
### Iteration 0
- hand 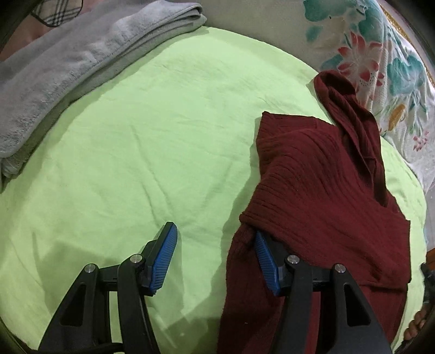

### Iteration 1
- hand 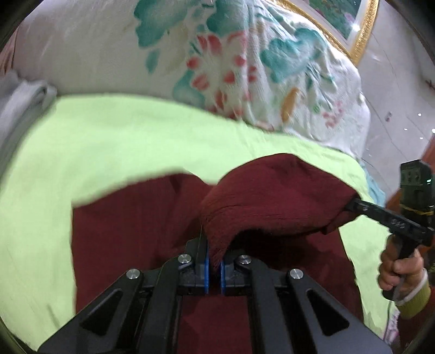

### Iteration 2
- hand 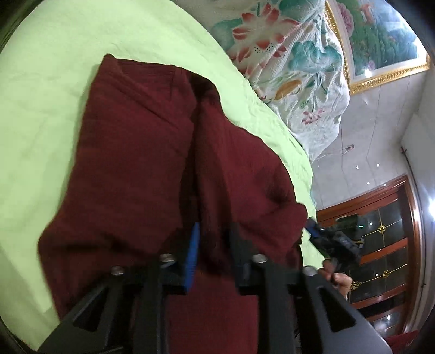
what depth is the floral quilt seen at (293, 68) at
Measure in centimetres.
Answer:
40 cm
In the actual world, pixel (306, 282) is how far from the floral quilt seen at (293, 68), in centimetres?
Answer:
57 cm
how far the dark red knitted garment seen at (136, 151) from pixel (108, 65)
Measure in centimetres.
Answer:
9 cm
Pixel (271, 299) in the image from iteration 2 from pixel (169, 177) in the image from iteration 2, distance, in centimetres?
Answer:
11 cm
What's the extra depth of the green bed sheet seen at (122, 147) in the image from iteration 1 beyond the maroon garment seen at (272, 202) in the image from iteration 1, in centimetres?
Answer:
15 cm
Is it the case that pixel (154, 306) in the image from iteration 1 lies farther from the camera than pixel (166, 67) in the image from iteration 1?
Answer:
no
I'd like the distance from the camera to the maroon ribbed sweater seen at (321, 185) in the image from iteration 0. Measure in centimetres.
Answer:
13 cm
